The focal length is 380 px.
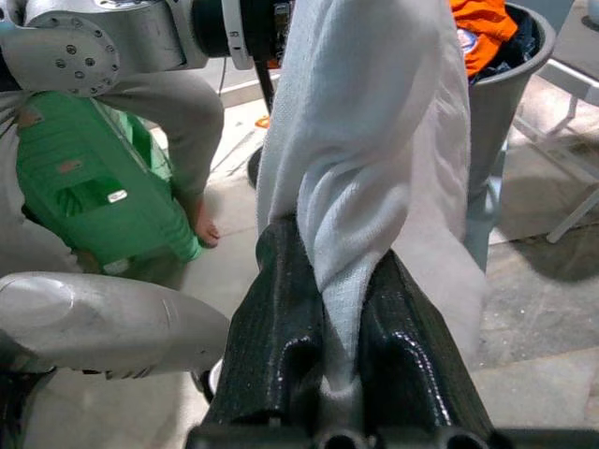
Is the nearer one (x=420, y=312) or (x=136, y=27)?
(x=420, y=312)

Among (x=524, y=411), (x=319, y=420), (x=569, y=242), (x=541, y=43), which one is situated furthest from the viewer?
(x=569, y=242)

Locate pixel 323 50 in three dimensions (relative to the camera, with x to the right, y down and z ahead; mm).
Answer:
(4, -28, 63)

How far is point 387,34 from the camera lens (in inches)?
2.33

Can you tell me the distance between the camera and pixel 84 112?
0.760 m

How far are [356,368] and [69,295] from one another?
0.301 meters

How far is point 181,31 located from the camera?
0.757 ft

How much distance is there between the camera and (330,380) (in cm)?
6.3

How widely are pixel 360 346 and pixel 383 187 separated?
0.089 ft

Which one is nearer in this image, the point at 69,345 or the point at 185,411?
the point at 69,345

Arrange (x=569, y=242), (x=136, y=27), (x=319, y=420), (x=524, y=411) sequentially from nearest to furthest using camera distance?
(x=319, y=420) → (x=136, y=27) → (x=524, y=411) → (x=569, y=242)

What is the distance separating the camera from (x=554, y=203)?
103.1cm

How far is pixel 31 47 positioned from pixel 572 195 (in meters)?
1.215

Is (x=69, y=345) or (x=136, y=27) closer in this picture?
(x=136, y=27)

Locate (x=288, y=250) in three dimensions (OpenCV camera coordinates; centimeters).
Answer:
(-0.2, 0.5, 7.1)

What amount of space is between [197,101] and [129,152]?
7.71 inches

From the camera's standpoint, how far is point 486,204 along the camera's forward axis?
30.00 inches

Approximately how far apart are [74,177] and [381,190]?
949mm

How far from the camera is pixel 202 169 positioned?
0.995 metres

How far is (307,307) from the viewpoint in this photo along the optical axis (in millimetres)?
61

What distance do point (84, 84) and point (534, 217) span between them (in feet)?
3.588

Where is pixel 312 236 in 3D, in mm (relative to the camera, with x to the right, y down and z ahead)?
(2, 3, 69)

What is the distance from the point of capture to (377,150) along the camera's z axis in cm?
6.5
